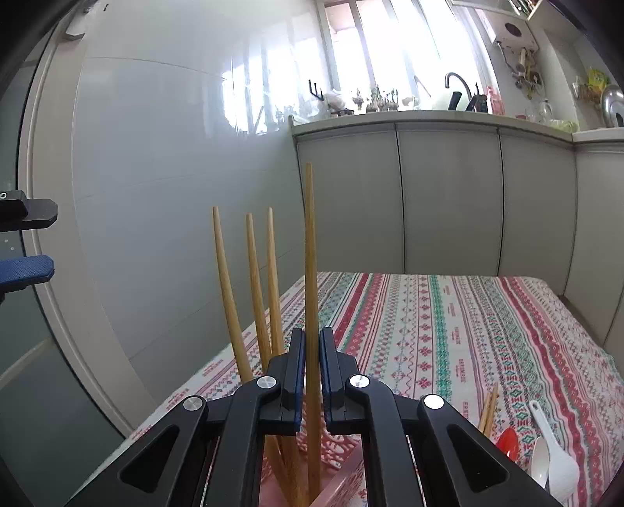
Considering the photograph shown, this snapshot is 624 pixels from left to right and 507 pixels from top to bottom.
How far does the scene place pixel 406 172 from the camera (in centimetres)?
76.7

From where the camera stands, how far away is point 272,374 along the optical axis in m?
0.085

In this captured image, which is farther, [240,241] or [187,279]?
[240,241]

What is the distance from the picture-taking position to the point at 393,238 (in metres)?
0.880

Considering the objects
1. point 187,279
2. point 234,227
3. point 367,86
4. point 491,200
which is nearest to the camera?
point 187,279

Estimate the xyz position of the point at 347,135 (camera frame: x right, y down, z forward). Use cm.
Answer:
(12.8, -52.4, 79.3)

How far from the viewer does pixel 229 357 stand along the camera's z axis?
1.036ft

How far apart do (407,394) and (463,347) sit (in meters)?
0.115

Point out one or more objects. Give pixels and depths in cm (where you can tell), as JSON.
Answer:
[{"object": "pink lattice basket", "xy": [343, 449], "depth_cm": 17.0}, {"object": "upright wooden chopstick", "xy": [310, 254]}, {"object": "red spoon", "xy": [507, 447]}]

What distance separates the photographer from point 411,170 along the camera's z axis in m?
0.757

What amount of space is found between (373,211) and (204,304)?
0.673 metres

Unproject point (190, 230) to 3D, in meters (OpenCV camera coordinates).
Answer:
(-0.273, -0.097, 0.481)

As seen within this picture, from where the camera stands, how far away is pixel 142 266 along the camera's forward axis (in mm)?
373

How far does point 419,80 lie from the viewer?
40.99 inches

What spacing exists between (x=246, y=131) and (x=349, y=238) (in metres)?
0.564

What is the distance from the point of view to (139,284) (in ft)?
1.208

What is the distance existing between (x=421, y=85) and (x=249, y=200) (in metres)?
1.357

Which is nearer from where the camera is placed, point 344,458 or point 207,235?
point 344,458
